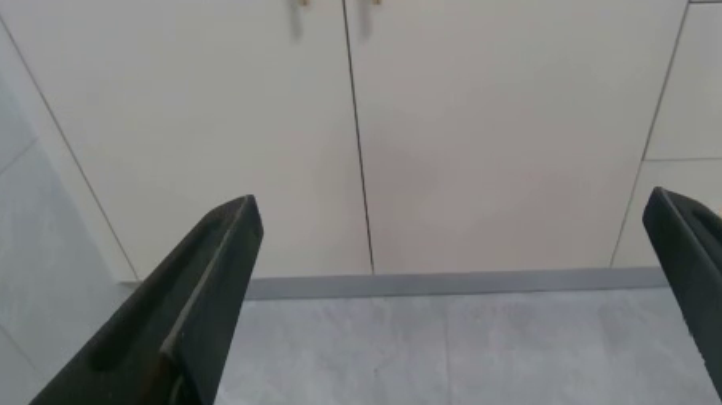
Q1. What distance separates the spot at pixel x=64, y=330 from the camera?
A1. 0.776 metres

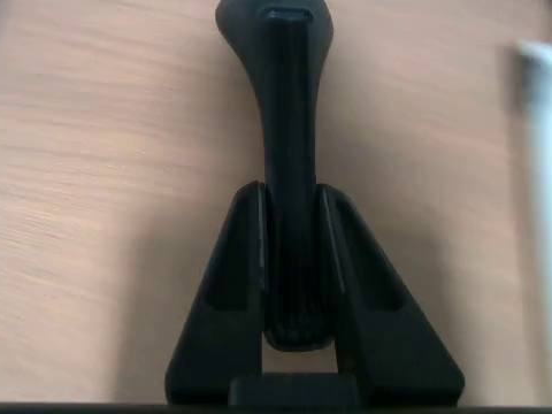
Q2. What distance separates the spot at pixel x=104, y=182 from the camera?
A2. 0.158 metres

